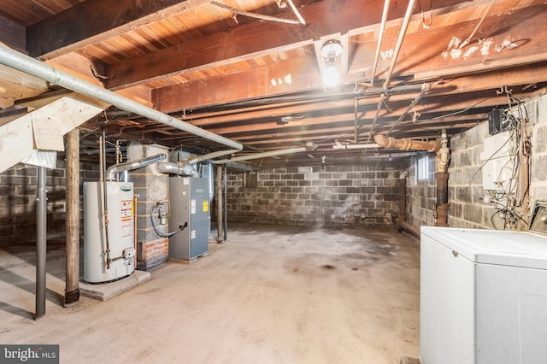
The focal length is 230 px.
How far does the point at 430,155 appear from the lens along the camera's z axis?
171 inches

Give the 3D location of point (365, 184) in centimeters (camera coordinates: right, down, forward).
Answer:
(264, 6, 664)

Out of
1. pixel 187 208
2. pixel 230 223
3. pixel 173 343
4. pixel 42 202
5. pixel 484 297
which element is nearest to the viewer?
pixel 484 297

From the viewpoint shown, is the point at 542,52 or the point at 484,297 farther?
the point at 542,52

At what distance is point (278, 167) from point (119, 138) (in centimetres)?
469

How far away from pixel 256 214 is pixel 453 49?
6.66 m

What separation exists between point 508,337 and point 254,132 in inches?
124

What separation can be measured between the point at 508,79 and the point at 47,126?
3.38m

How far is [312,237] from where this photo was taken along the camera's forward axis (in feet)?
17.8

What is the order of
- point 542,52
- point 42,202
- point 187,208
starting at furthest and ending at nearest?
1. point 187,208
2. point 42,202
3. point 542,52

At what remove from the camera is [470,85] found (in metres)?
1.85

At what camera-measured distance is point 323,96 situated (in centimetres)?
209

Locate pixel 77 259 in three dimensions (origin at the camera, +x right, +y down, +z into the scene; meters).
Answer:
(-2.10, 0.83, 2.48)

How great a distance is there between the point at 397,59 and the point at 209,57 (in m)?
1.27

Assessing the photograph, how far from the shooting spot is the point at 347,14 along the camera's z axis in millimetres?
1227

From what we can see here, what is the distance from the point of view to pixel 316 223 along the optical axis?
7.02 metres

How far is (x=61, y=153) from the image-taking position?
515 cm

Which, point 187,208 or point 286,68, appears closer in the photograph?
point 286,68

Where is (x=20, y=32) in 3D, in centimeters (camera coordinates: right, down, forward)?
(-154, -91, 141)

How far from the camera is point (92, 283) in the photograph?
2.74 m

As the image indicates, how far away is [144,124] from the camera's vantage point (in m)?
2.91

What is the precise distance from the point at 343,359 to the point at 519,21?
241 cm

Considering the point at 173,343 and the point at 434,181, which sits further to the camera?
the point at 434,181
